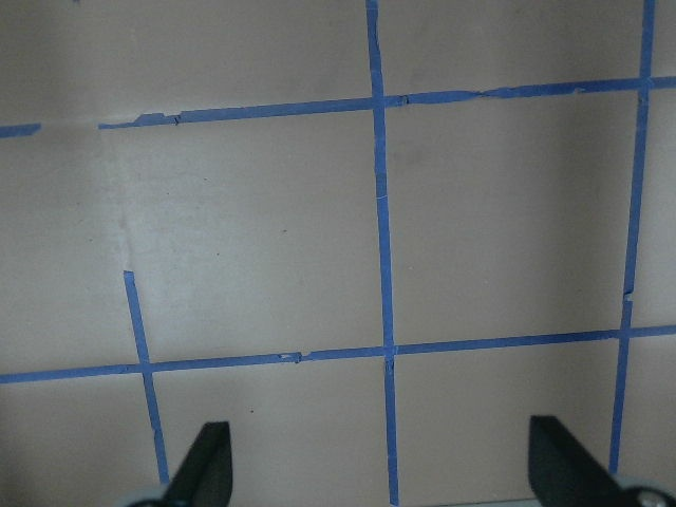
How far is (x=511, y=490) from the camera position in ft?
1.78

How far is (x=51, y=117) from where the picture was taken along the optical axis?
0.44 meters

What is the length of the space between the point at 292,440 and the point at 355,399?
8.3cm

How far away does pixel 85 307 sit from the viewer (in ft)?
1.58

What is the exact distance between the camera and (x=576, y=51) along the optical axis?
1.406 ft

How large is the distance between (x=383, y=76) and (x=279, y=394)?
0.33 m

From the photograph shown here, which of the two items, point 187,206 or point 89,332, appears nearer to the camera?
point 187,206

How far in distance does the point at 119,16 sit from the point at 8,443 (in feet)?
1.47

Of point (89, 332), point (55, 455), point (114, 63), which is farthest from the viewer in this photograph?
point (55, 455)

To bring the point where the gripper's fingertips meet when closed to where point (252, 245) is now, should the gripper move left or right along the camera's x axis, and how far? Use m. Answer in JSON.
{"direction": "left", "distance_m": 0.095}

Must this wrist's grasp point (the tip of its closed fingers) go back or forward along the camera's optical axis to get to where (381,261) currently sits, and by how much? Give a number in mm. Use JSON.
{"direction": "forward", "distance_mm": 314}

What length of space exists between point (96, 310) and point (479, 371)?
1.272ft

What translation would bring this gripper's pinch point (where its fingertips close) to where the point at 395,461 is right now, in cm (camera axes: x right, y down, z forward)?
(4.8, 16.6, 37.0)

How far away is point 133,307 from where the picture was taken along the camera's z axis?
48.2 cm

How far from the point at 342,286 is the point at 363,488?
0.767ft

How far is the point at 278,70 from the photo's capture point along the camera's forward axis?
1.407ft

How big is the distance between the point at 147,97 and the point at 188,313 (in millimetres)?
204

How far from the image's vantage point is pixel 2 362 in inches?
19.47

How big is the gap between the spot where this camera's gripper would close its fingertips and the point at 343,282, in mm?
320

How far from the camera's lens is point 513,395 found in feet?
1.68

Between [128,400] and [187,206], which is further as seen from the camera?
[128,400]

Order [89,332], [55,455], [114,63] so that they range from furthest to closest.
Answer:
[55,455]
[89,332]
[114,63]

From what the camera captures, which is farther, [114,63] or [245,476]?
[245,476]

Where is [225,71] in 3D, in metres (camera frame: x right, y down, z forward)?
(-0.100, -0.159, 0.429)

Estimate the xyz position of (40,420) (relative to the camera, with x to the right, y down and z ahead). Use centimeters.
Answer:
(-31.4, 17.5, 51.2)

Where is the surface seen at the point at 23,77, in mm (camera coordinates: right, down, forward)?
(-277, -154, 427)

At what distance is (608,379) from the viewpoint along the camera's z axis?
0.51 m
